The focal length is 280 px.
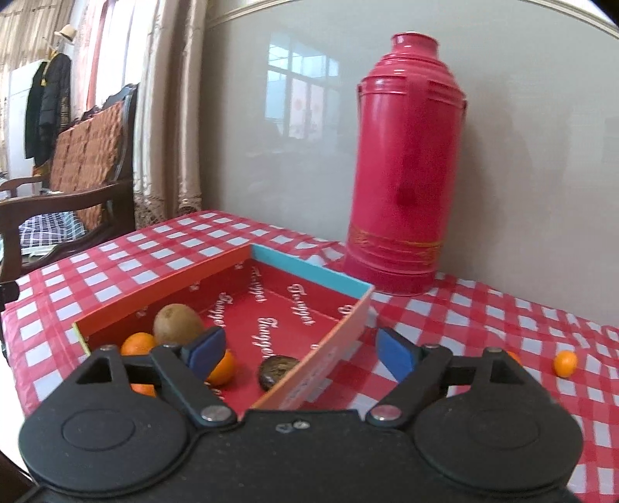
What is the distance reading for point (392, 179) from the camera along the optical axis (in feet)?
1.06

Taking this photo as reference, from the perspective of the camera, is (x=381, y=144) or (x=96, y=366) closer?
(x=96, y=366)

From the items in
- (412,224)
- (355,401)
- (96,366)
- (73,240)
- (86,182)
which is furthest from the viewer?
(86,182)

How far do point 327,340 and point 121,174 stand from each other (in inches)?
32.82

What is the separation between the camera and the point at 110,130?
0.73 meters

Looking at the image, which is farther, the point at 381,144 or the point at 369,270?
the point at 369,270

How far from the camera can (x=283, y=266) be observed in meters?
0.34

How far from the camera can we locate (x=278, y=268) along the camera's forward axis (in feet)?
1.13

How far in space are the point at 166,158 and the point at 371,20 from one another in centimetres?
57.5

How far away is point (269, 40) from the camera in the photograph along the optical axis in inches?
19.84

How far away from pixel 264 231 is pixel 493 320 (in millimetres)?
434

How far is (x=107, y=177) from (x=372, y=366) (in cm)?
90.5

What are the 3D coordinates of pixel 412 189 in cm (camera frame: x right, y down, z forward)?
(13.1, -8.7, 31.7)

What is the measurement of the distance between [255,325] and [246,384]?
8.3 cm

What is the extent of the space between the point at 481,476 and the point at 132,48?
169.8cm

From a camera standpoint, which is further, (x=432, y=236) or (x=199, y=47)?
(x=199, y=47)

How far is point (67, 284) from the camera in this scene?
1.056ft

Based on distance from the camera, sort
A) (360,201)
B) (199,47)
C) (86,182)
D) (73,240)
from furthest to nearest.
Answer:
(86,182) > (73,240) > (199,47) > (360,201)

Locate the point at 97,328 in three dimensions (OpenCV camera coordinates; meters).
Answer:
(-0.181, 0.058, 0.203)

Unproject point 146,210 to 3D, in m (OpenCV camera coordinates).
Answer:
(-0.406, -0.137, 0.665)

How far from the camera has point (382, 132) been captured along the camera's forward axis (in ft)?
1.03

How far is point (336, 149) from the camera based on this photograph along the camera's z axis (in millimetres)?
512

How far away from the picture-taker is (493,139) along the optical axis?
13.87 inches
